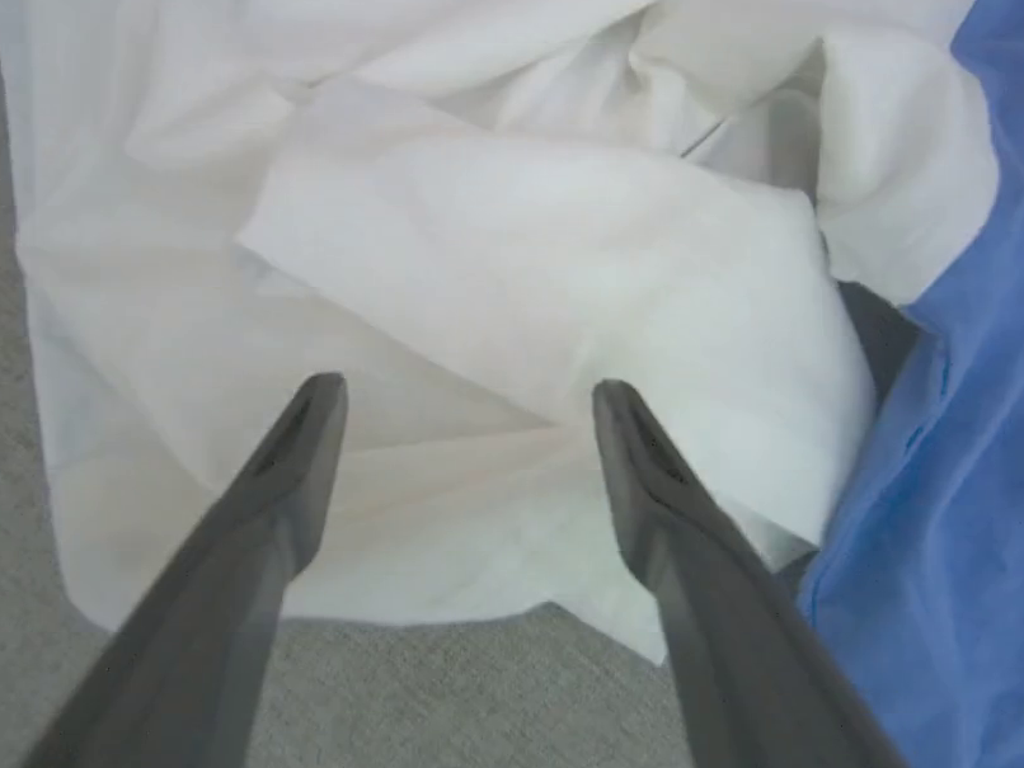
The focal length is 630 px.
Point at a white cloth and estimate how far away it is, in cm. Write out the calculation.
Pixel: (437, 123)
Opposite edges: (24, 269), (940, 269)
Size in pixels = 940 - 24 = 916 px
Actual size: about 17.6 cm
Depth = focal length * actual size / size in pixels = 630 * 17.6 / 916 = 12.1 cm
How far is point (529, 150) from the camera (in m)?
0.122
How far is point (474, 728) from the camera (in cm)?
14.5
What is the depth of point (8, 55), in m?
0.138
